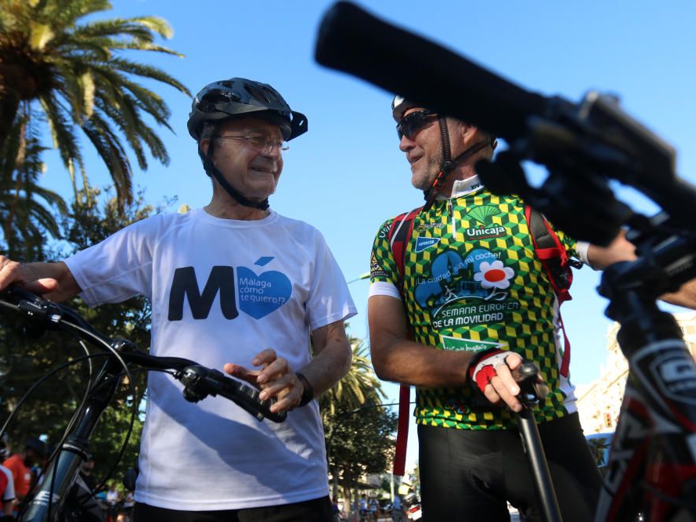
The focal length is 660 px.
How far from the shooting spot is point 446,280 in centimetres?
282

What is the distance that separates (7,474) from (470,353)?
794 cm

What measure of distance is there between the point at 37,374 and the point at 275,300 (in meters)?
17.8

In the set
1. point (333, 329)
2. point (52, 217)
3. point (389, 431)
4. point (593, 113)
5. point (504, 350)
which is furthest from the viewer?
point (389, 431)

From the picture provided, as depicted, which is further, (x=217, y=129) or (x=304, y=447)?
(x=217, y=129)

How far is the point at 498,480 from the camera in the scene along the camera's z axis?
8.16ft

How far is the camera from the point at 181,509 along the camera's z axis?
255cm

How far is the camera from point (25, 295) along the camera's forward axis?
7.29 ft

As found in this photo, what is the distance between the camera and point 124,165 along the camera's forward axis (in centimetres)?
1455

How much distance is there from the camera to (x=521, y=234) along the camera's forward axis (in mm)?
2785

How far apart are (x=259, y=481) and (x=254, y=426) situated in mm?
222

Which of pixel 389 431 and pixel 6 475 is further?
pixel 389 431

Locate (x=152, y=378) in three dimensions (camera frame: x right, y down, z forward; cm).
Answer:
(-84, 51, 286)

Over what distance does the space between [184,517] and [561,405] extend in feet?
5.02

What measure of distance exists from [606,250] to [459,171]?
958 mm

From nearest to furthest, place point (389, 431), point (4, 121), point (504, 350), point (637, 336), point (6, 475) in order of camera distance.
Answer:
point (637, 336) → point (504, 350) → point (6, 475) → point (4, 121) → point (389, 431)

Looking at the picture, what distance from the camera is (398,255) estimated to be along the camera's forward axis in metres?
3.02

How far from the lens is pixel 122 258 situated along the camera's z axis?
3.06 m

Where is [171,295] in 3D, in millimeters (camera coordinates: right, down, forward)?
(-780, 153, 2943)

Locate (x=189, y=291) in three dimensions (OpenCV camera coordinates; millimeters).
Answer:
(-698, 135, 2932)

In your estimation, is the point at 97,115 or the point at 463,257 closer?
the point at 463,257

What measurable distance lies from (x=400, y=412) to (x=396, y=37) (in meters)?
2.18

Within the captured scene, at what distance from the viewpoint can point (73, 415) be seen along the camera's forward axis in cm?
223
